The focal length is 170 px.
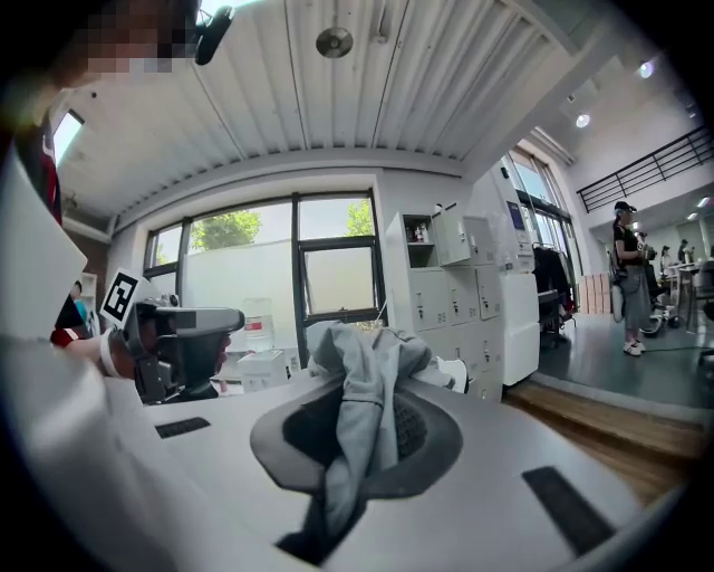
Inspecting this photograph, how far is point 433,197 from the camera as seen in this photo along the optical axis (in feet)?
6.28

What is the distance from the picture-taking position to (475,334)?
1.26 m

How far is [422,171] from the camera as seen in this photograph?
193.7cm

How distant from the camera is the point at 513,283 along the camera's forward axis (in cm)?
134.7

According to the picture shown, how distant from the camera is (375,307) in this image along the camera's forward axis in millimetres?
2069

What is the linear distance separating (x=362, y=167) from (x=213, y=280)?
235.3cm

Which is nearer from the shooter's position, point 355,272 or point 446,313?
point 446,313

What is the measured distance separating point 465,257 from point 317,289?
1.57 m

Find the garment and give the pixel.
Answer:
(359, 363)

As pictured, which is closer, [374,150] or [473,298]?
[473,298]

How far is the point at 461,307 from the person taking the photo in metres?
1.25

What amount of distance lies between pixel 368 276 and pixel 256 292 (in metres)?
1.39

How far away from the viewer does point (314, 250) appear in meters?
1.99

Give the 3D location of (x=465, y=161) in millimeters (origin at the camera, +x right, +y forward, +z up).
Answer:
(1525, 1855, 1823)

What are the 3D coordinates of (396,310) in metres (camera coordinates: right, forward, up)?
(0.350, 1.564, -0.202)

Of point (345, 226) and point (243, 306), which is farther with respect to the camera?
point (345, 226)

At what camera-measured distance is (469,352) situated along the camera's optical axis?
1.24 meters

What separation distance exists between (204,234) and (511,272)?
378.4 centimetres
